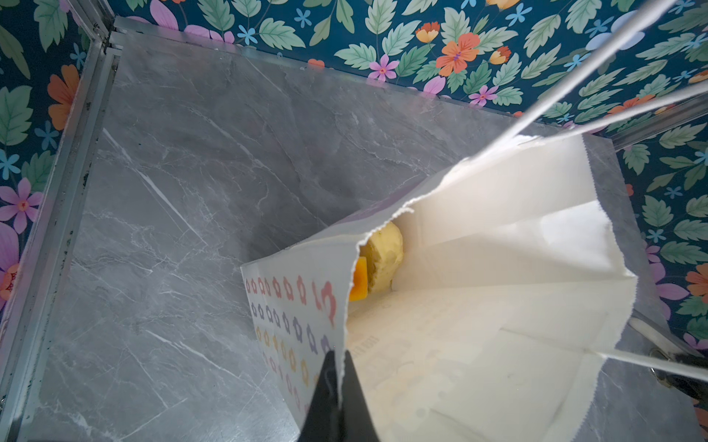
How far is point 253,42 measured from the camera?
1.431 ft

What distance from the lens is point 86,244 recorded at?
30.0 cm

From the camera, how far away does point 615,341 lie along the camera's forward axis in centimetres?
14.4

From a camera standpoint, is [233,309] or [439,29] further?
[439,29]

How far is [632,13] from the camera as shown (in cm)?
39.8

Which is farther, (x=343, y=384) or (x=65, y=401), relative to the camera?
(x=65, y=401)

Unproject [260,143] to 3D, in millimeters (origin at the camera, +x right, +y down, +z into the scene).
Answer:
(-125, -119, 392)

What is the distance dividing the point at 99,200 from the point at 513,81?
74.5cm

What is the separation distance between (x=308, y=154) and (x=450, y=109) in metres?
0.334

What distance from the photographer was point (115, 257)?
30.5 cm

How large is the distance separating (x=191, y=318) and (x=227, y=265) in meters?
0.071

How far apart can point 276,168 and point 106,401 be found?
13.00 inches

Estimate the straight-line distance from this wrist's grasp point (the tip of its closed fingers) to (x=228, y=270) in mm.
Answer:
285

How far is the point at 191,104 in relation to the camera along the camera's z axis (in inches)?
14.83

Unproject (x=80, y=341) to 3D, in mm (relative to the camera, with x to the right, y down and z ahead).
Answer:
(-292, 125, 278)

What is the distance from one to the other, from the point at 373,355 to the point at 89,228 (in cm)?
36.5

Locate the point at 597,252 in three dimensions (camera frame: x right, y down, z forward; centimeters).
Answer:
(16.8, 1.8, 16.0)

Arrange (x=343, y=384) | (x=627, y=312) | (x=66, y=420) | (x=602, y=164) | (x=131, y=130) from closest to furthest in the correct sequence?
(x=343, y=384), (x=627, y=312), (x=66, y=420), (x=131, y=130), (x=602, y=164)

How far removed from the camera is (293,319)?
0.126 meters

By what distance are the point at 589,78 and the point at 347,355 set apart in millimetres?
741

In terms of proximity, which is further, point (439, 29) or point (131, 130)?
point (439, 29)

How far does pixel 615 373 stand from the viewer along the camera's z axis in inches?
18.80

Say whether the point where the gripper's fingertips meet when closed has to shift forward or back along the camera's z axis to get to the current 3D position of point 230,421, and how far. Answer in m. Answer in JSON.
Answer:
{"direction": "forward", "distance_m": 0.204}

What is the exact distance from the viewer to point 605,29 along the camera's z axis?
421mm

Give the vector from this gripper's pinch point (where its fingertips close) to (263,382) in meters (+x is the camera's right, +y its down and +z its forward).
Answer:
(-0.097, 0.140, 0.223)

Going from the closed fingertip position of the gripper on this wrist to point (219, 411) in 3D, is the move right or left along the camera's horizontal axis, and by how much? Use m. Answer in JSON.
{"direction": "left", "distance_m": 0.144}

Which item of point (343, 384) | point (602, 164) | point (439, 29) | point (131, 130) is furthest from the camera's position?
point (602, 164)
